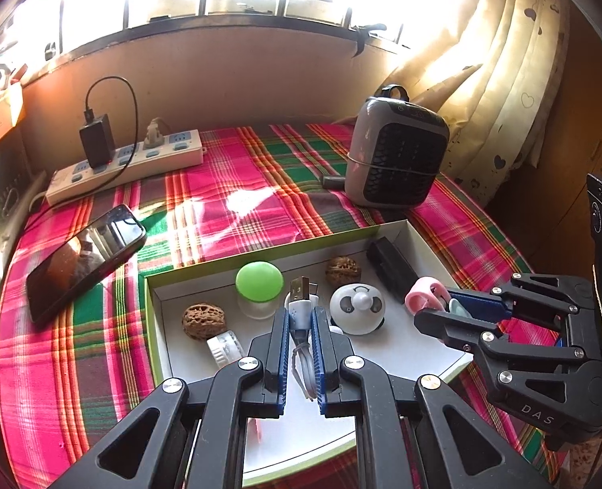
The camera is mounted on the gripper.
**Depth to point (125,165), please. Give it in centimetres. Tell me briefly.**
The camera sees point (125,165) at a depth of 25.2 cm.

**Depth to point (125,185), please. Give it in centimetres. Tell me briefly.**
The camera sees point (125,185) at a depth of 26.4 cm.

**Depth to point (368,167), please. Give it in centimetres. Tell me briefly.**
The camera sees point (368,167) at a depth of 24.4 cm.

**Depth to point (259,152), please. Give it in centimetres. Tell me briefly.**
The camera sees point (259,152) at a depth of 35.2 cm.

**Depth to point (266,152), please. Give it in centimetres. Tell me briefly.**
The camera sees point (266,152) at a depth of 35.3 cm.

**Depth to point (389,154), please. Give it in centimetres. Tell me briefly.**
The camera sees point (389,154) at a depth of 23.4 cm.

